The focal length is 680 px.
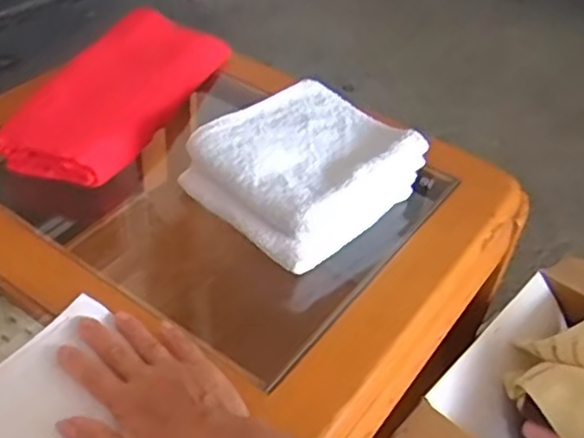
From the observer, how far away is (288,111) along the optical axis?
717mm

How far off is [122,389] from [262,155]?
10.28 inches

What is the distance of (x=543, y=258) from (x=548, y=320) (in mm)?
410

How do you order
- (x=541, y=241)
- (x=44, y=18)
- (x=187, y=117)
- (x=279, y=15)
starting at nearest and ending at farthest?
(x=187, y=117), (x=541, y=241), (x=44, y=18), (x=279, y=15)

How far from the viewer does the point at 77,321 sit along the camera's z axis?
54.2 centimetres

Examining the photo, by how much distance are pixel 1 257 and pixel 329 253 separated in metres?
0.300

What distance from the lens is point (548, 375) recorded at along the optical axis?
0.709 metres

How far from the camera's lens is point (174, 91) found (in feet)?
2.653

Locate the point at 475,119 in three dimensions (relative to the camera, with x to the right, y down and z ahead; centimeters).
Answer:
(41.9, -22.7, 159.3)

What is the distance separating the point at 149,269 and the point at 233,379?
2.310ft

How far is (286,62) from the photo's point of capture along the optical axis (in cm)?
167.3

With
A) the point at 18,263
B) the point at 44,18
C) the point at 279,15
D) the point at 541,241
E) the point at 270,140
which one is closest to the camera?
the point at 18,263

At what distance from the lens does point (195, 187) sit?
2.219ft

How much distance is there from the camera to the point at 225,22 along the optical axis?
191.5 cm

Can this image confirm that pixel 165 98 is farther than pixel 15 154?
Yes

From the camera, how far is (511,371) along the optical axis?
776mm

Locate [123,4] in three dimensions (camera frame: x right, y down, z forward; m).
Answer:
(-0.454, -0.573, 1.830)

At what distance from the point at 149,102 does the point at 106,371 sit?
37.1 cm

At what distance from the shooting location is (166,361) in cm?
51.2

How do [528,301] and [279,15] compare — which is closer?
[528,301]

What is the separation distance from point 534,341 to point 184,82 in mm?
512

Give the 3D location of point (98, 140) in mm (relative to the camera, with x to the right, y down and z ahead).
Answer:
(-202, -82, 706)

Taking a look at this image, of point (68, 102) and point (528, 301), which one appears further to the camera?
point (528, 301)
